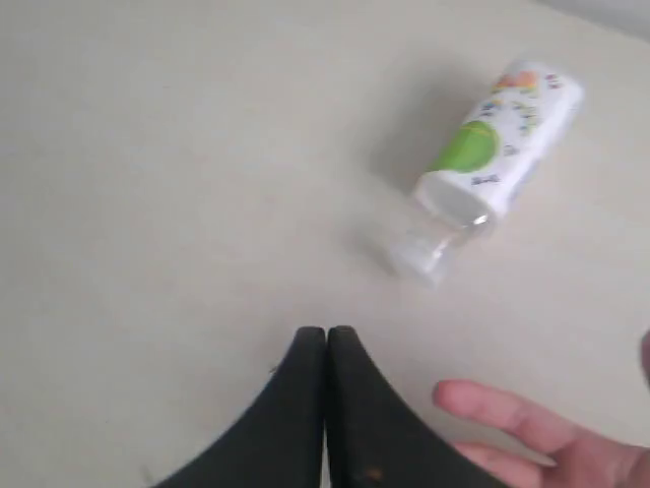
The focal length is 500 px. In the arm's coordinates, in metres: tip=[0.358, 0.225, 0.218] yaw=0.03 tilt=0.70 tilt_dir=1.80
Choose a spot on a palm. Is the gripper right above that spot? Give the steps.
Palm: at (590, 462)
Where the gripper would land: (374, 383)
Offset right in the picture ≈ 0.100 m
Offset up in the picture ≈ -0.034 m
Picture right, in the arm's axes = (cos(yaw), sin(yaw)) = (cos(0.03), sin(0.03)) = (1.000, 0.030)
Picture up, in the arm's axes = (-sin(yaw), cos(yaw)) = (-0.030, 1.000)
Move = offset right × picture right + offset up × picture up = 0.100 × (1.000, 0.030) + (-0.034) × (-0.030, 1.000) = (0.101, -0.031) m
New position = tip + move = (0.358, 0.225) + (0.101, -0.031) = (0.459, 0.194) m
Distance to move = √(0.101² + (-0.031)²) = 0.106 m
Lined up (within 0.02 m)? 0.106 ≥ 0.02, so no
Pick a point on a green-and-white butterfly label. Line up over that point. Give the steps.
Green-and-white butterfly label: at (511, 129)
Where the gripper would land: (374, 383)
Offset right in the picture ≈ 0.098 m
Offset up in the picture ≈ 0.163 m
Picture right, in the arm's axes = (cos(yaw), sin(yaw)) = (cos(0.03), sin(0.03)) = (1.000, 0.030)
Picture up, in the arm's axes = (-sin(yaw), cos(yaw)) = (-0.030, 1.000)
Move = offset right × picture right + offset up × picture up = 0.098 × (1.000, 0.030) + 0.163 × (-0.030, 1.000) = (0.093, 0.166) m
New position = tip + move = (0.358, 0.225) + (0.093, 0.166) = (0.451, 0.391) m
Distance to move = √(0.093² + 0.166²) = 0.190 m
Lined up before the move (within 0.02 m)? 0.190 ≥ 0.02, so no
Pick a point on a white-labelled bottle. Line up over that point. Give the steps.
White-labelled bottle: at (465, 193)
Where the gripper would land: (374, 383)
Offset right in the picture ≈ 0.065 m
Offset up in the picture ≈ 0.118 m
Picture right, in the arm's axes = (cos(yaw), sin(yaw)) = (cos(0.03), sin(0.03)) = (1.000, 0.030)
Picture up, in the arm's axes = (-sin(yaw), cos(yaw)) = (-0.030, 1.000)
Move = offset right × picture right + offset up × picture up = 0.065 × (1.000, 0.030) + 0.118 × (-0.030, 1.000) = (0.061, 0.120) m
New position = tip + move = (0.358, 0.225) + (0.061, 0.120) = (0.419, 0.345) m
Distance to move = √(0.061² + 0.120²) = 0.135 m
Lined up before the move (within 0.02 m)? 0.135 ≥ 0.02, so no
